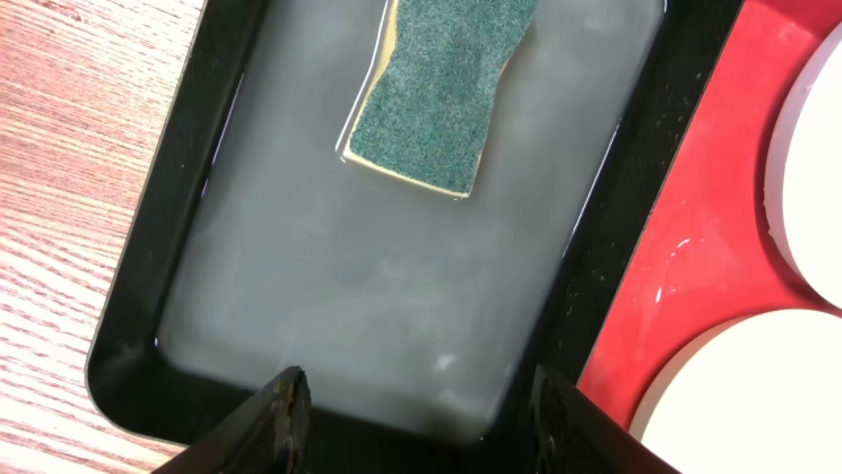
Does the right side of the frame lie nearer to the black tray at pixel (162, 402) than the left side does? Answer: No
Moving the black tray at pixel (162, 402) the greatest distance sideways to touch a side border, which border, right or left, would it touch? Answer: Right
